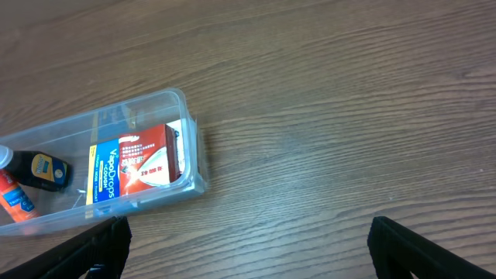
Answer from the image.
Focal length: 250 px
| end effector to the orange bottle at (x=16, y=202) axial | 21 cm |
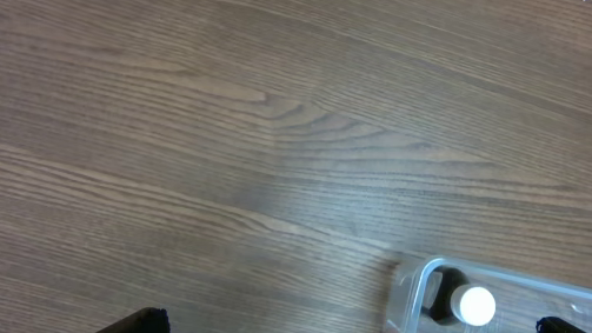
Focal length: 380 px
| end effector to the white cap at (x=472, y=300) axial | 16 cm |
